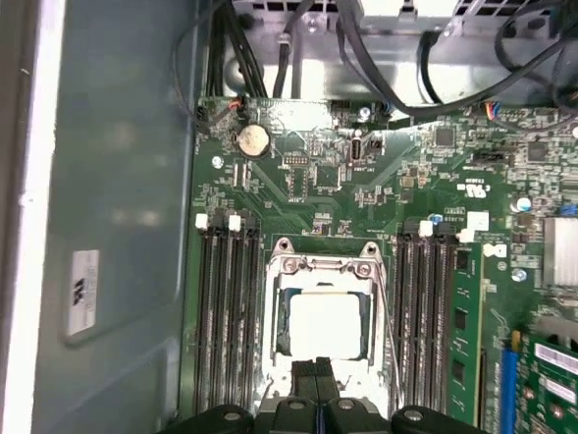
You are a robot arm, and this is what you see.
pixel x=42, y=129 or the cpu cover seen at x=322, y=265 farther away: the cpu cover seen at x=322, y=265
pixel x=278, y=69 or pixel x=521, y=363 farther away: pixel x=278, y=69
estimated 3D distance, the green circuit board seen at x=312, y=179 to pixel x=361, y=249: 55 millimeters
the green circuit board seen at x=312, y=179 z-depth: 252 millimeters
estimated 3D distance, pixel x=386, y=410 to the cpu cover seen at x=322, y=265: 98 millimeters
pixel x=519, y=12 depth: 242 millimeters
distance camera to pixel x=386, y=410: 238 millimeters
